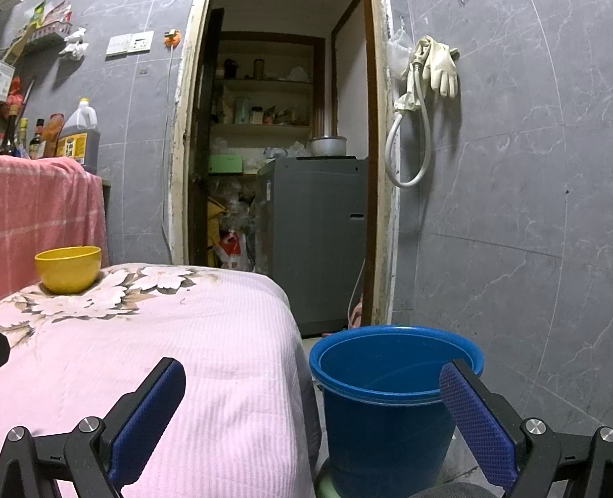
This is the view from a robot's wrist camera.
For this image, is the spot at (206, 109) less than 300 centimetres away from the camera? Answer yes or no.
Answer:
Yes
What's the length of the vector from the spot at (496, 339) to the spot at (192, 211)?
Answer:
About 1038 millimetres
